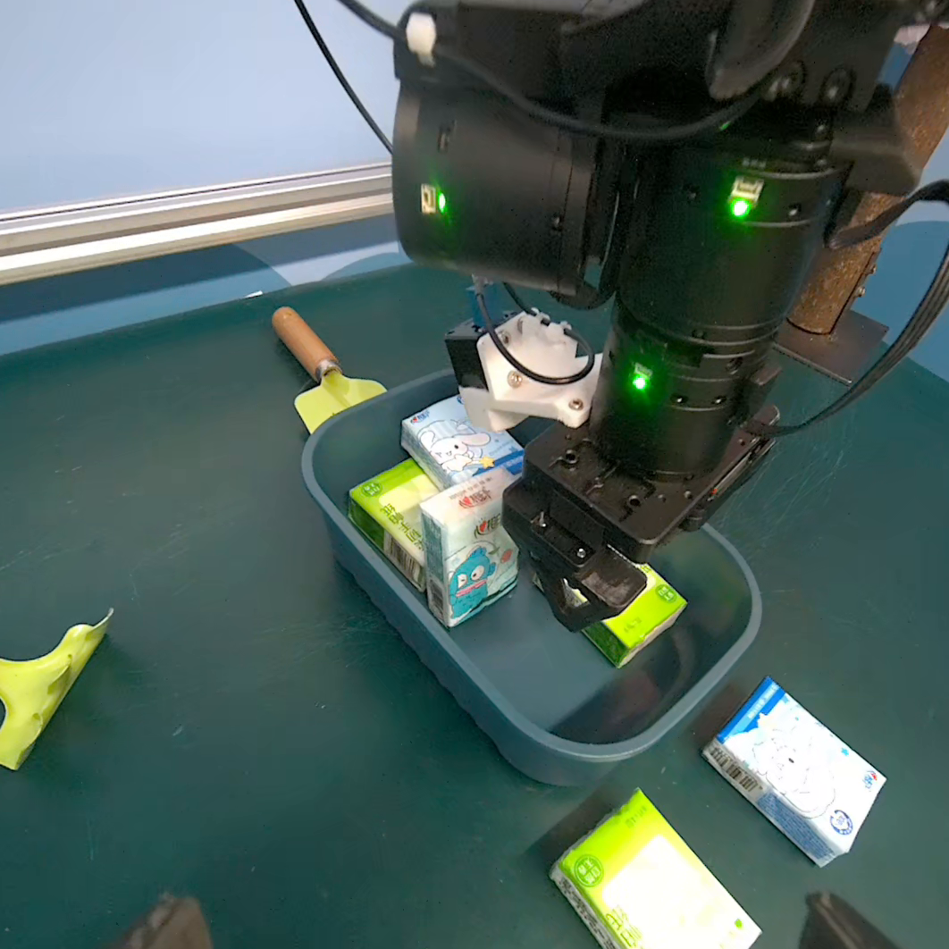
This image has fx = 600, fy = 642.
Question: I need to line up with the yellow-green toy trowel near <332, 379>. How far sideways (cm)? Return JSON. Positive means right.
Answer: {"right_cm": -12.1}

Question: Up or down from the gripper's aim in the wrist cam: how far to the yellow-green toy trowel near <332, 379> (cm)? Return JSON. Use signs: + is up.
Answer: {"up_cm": 0.1}

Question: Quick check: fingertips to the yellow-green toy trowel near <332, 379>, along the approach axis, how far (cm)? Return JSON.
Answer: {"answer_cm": 37.0}

